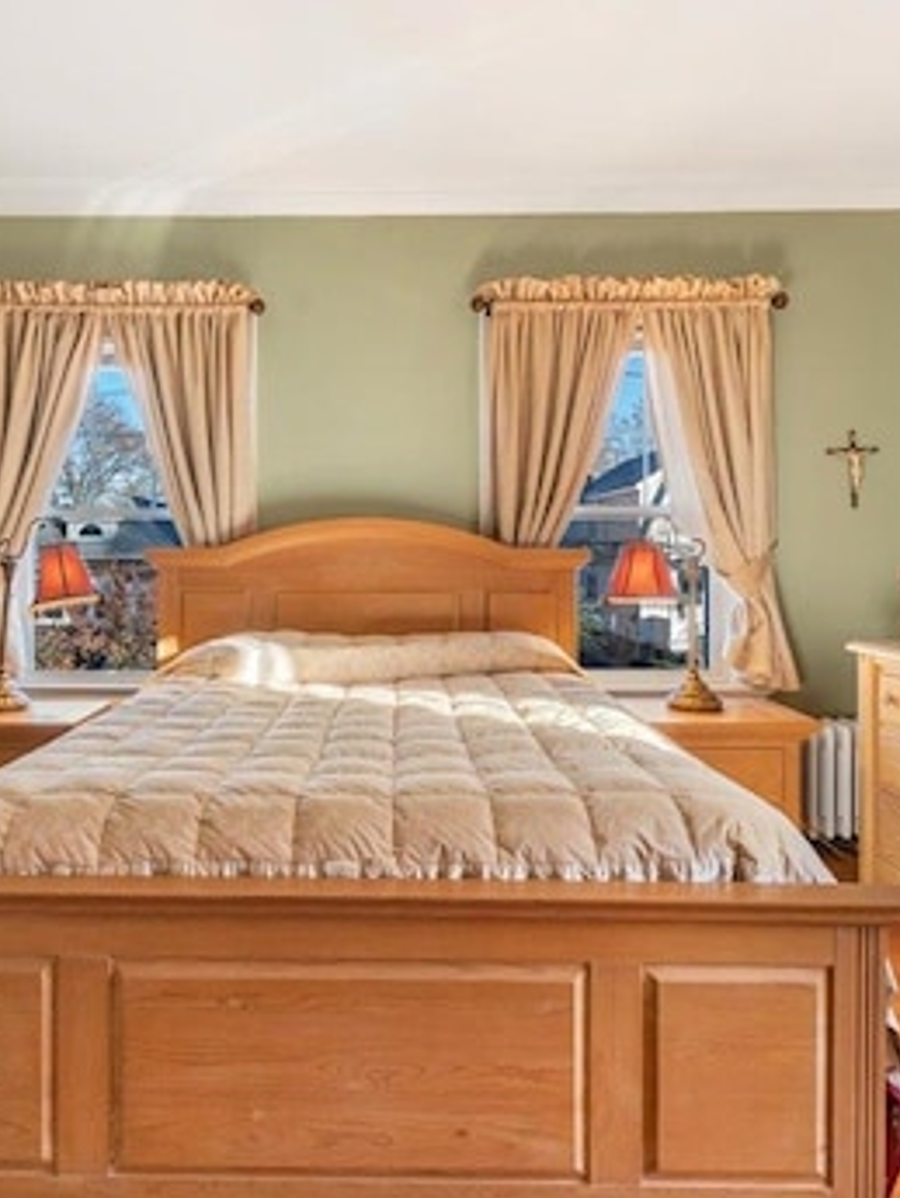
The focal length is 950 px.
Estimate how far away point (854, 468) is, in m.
3.863
